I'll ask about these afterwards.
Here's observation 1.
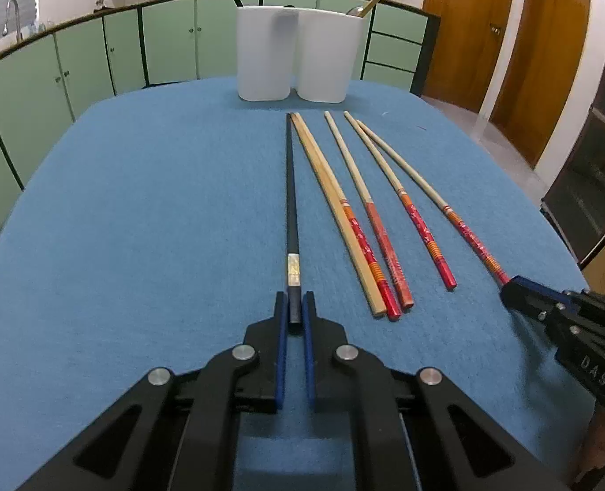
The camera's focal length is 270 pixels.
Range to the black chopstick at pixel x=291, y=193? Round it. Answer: approximately 18 cm
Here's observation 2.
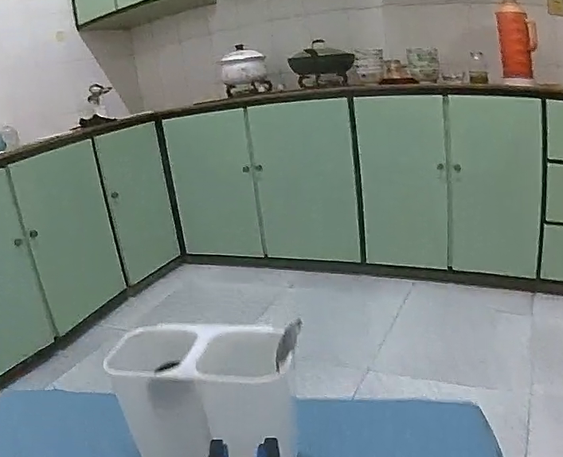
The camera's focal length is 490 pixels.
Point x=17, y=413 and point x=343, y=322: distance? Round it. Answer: approximately 132 cm
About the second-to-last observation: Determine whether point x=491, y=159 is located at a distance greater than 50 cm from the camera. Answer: no
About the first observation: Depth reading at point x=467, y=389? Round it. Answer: approximately 11 cm
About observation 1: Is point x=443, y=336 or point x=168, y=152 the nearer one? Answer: point x=443, y=336
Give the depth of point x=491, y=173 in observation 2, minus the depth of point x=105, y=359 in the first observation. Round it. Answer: 160 cm
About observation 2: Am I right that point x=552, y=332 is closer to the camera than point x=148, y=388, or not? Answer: no
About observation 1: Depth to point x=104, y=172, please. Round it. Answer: approximately 19 cm
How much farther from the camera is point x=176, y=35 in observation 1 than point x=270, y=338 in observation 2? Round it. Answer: 96 cm
